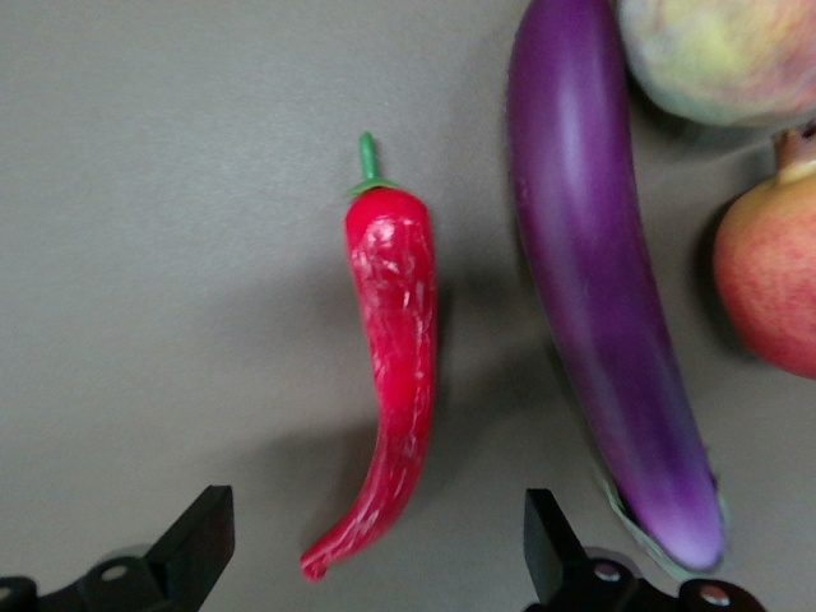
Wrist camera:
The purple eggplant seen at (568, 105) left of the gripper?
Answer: No.
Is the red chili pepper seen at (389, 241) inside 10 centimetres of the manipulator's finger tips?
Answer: Yes.
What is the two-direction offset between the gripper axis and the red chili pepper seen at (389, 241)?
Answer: Right by 0.3 centimetres and up by 8.5 centimetres.
